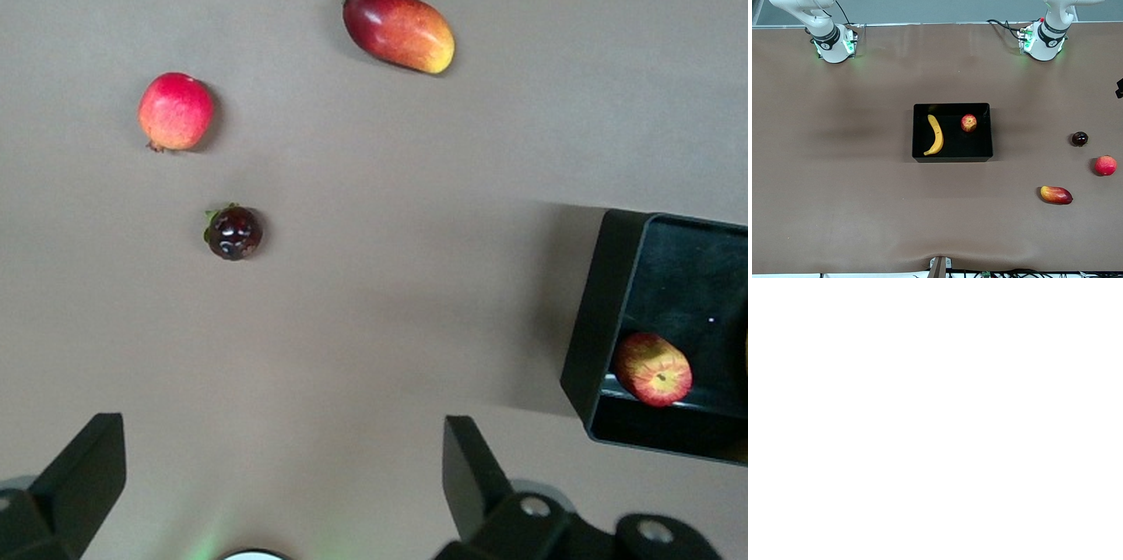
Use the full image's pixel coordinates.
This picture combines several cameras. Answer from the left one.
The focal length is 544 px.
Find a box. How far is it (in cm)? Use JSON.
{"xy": [593, 317], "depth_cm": 59.1}
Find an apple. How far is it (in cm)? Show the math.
Location: (655, 369)
Edge pixels: (630, 392), (674, 348)
Size in pixels = √((674 − 630)² + (392 − 348)²) = 62 px
Actual size ≈ 6.7 cm
Distance from the camera = focal length × actual size / size in pixels = 544 × 6.7 / 62 = 58.8 cm
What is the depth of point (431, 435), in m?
0.676
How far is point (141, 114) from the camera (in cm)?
56.3
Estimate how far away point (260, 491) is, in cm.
70.5
